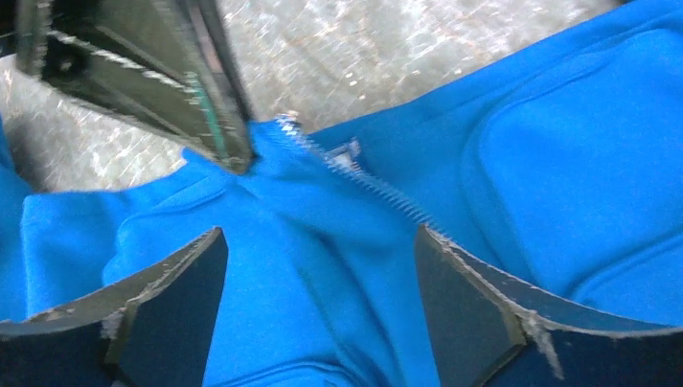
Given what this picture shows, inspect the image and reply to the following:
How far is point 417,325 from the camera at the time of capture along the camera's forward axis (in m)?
0.230

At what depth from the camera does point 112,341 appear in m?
0.068

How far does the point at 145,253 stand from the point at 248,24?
0.625ft

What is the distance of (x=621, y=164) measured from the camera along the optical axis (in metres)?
0.246

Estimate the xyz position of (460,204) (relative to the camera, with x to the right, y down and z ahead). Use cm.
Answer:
(7.2, 0.7, 25.6)

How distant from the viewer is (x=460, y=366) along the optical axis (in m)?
0.102

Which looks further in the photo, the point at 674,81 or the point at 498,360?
the point at 674,81

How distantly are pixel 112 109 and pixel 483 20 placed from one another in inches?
10.26

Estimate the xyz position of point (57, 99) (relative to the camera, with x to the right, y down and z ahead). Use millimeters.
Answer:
(-225, -75, 316)

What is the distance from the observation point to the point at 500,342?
8.0cm

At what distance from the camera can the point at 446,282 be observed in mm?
113

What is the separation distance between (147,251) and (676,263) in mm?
298

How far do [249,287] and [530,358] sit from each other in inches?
8.00

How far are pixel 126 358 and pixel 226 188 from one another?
201mm

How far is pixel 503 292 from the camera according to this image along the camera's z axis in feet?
0.293

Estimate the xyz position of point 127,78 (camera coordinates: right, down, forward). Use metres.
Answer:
(-0.078, -0.042, 0.147)

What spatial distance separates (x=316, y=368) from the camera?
0.231 metres

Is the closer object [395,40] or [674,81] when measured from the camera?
[674,81]

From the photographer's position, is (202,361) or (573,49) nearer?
(202,361)

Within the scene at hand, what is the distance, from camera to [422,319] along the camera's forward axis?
232mm

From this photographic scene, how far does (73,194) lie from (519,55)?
0.994 feet

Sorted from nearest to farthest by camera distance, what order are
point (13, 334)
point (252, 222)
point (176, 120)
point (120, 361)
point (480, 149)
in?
point (13, 334) < point (120, 361) < point (176, 120) < point (480, 149) < point (252, 222)

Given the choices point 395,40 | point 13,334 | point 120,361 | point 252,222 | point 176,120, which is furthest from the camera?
point 395,40
